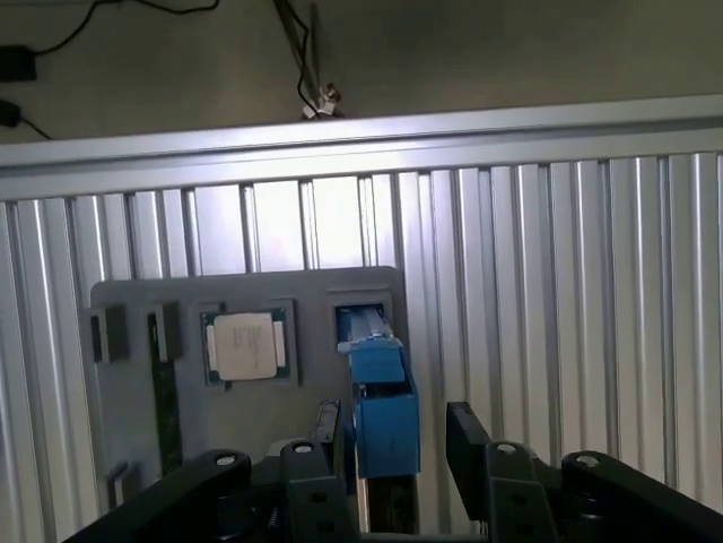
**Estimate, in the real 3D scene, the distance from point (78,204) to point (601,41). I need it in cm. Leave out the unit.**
121.0

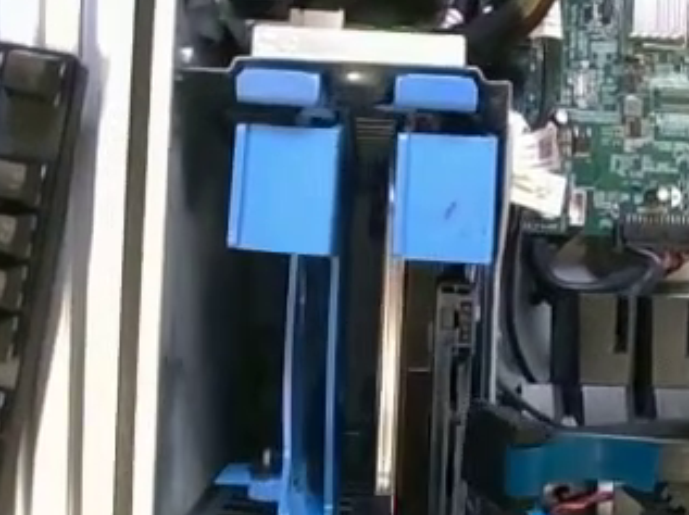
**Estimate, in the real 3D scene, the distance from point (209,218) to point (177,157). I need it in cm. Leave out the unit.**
3.8

